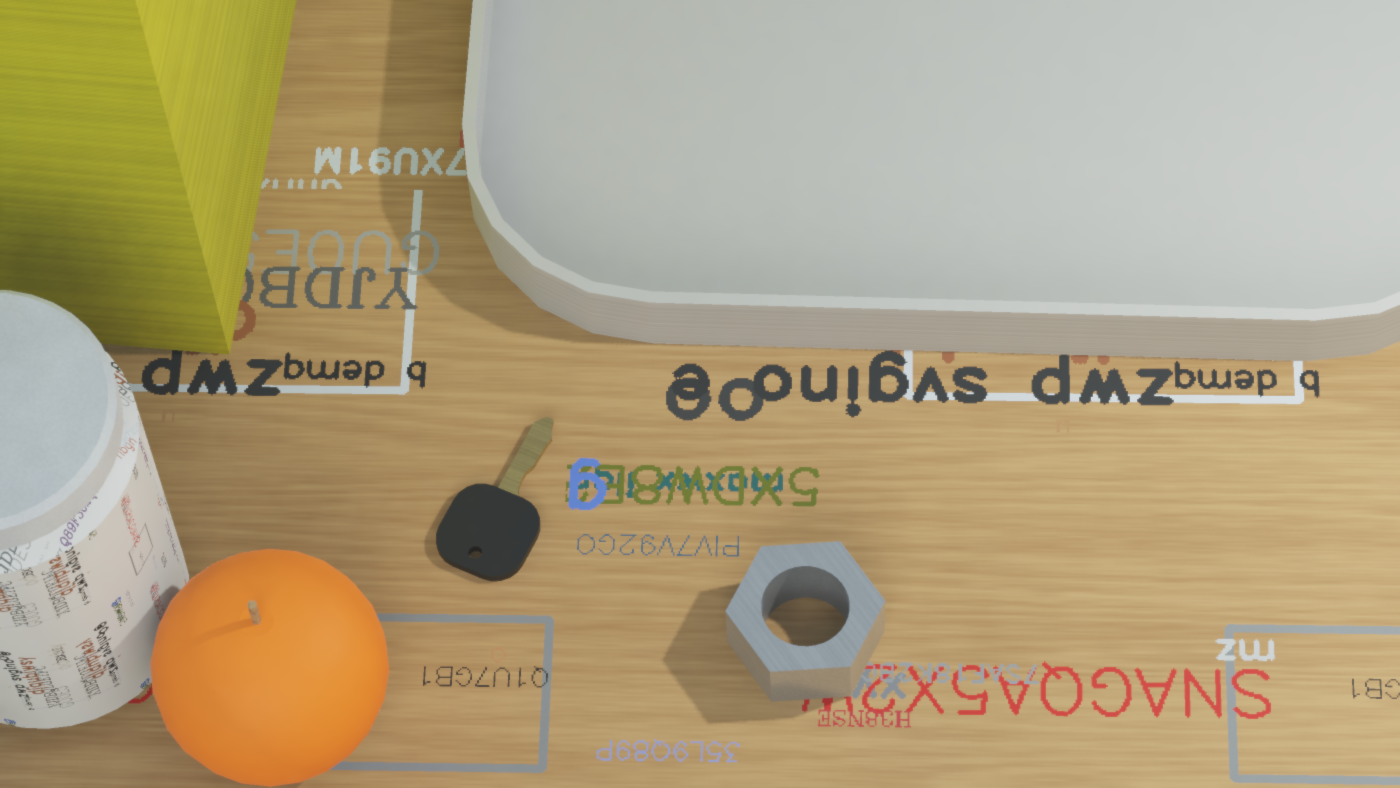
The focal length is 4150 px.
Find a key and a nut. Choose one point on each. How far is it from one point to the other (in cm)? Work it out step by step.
Key: pixel (495, 517), depth ≈ 118.4 cm
Nut: pixel (805, 579), depth ≈ 116.2 cm
Difference across the image ≈ 9.0 cm
Depth difference = 118.4 − 116.2 = 2.2 cm
Distance = √(difference across the image² + depth difference²) = √(9.0² + 2.2²) = 9.3 cm
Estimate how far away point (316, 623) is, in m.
1.11
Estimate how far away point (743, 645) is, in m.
1.15
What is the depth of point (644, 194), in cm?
123.4
